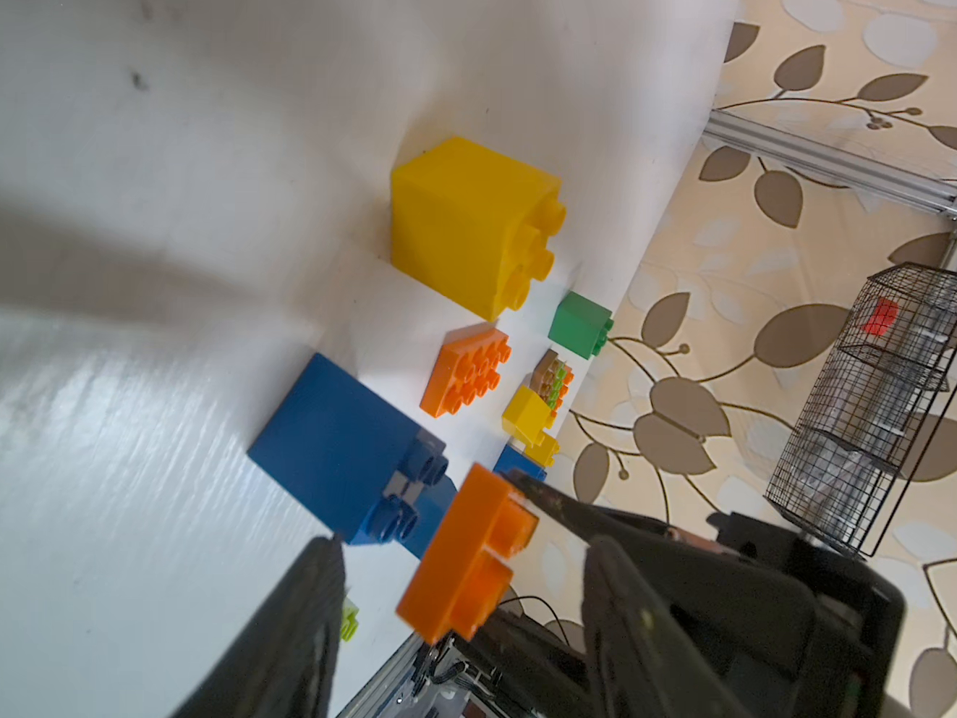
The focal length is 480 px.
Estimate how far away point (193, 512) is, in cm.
12.2
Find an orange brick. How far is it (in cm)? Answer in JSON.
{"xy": [459, 584], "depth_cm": 12.2}
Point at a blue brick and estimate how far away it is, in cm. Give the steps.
Location: (343, 451)
Opposite edges: (278, 407), (415, 506)
Size in the image = √((415 − 278)² + (506 − 407)²) = 169 px
Real size ≈ 4.6 cm
Depth = focal length × real size / size in the image = 480 × 4.6 / 169 = 13.1 cm
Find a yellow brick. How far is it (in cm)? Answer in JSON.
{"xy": [478, 210], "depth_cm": 12.4}
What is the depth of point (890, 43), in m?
0.548
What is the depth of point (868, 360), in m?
0.672
